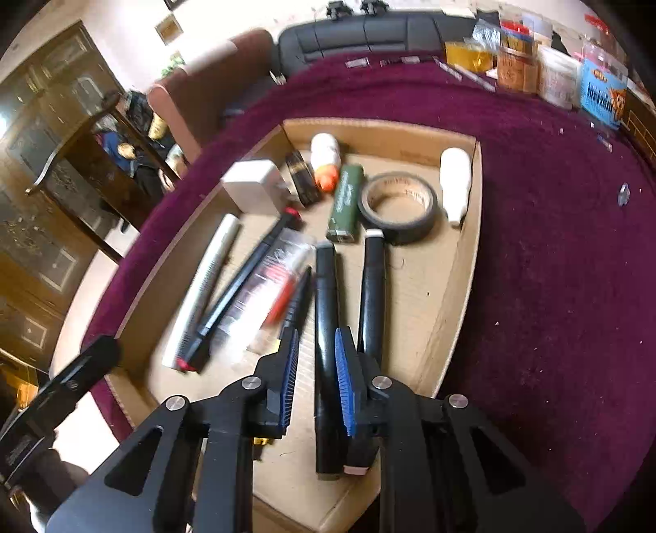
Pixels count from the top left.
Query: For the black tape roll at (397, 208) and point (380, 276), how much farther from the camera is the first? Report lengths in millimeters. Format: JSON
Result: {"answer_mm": 37}
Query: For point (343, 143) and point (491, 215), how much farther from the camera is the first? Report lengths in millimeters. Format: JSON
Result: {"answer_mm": 68}
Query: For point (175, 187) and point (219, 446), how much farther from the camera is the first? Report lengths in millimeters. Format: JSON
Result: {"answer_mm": 261}
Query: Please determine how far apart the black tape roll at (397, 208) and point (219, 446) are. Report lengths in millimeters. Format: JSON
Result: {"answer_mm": 181}
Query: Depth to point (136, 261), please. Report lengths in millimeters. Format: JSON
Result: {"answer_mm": 249}
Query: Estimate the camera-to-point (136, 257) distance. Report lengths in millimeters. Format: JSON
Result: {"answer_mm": 253}
